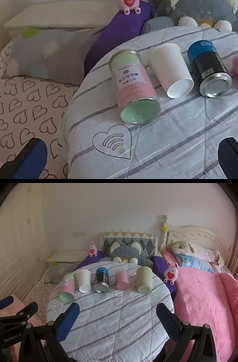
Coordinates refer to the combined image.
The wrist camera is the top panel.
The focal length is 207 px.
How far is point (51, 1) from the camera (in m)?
1.555
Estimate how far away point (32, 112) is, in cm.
92.2
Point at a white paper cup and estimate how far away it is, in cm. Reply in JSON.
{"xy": [171, 70], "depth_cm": 35.0}
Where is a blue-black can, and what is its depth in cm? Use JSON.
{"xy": [209, 69], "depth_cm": 34.2}
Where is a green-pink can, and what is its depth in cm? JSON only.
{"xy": [134, 87], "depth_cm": 31.2}
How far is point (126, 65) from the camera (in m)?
0.352
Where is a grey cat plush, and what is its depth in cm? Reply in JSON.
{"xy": [203, 10], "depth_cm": 91.5}
